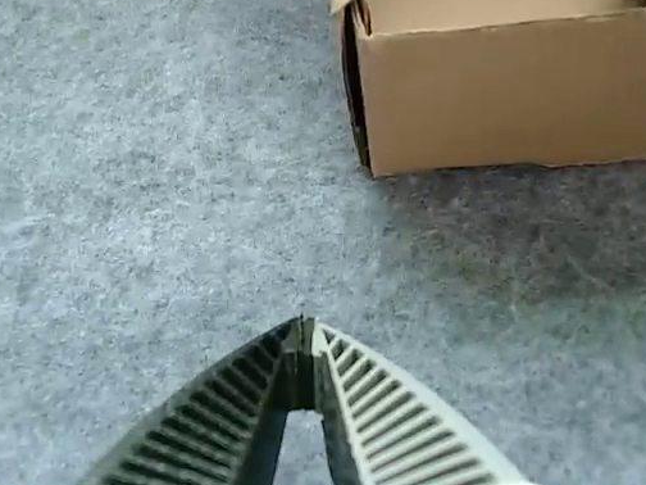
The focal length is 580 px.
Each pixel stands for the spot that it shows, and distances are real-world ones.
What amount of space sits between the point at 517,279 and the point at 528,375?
0.023 m

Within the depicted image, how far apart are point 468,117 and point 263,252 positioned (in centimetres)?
6.2

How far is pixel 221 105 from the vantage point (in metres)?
0.173

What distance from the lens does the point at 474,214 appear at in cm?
15.1

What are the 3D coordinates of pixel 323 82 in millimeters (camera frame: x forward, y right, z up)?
(173, 0, 47)

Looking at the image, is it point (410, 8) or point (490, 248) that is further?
point (410, 8)

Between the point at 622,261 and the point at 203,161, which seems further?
the point at 203,161

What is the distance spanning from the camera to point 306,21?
0.597 feet

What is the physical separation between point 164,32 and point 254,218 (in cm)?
7.4

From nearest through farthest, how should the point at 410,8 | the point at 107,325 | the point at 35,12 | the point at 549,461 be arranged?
the point at 549,461, the point at 107,325, the point at 410,8, the point at 35,12

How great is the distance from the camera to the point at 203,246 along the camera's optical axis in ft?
0.513

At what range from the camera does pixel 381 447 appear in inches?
3.50

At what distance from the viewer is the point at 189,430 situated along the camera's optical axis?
0.092 meters

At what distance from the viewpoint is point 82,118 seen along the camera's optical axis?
0.177 metres

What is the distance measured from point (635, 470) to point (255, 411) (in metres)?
0.087

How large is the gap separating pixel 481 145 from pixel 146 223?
9.1cm

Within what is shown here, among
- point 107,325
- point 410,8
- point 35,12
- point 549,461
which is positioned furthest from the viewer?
point 35,12

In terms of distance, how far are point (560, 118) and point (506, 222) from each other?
3.0 cm

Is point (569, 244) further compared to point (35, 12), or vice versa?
point (35, 12)

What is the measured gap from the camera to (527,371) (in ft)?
0.446

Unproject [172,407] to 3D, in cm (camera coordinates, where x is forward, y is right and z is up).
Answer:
(9.6, -2.5, -2.7)

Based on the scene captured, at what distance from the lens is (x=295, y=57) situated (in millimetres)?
177

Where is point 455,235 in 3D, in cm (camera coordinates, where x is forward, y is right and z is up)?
(14.9, 3.4, 0.2)
